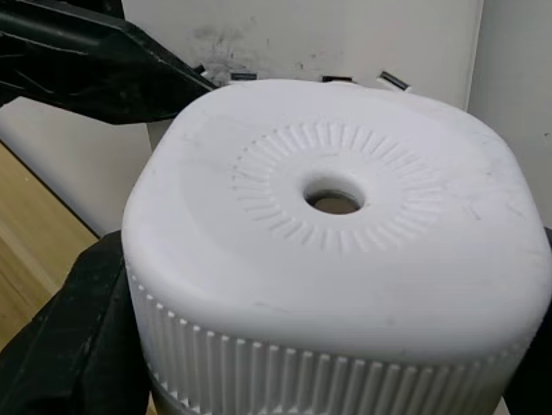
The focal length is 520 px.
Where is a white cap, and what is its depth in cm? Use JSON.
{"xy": [332, 354], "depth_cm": 5.7}
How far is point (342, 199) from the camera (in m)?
0.079
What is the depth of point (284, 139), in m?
0.083
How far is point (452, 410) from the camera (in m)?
0.063
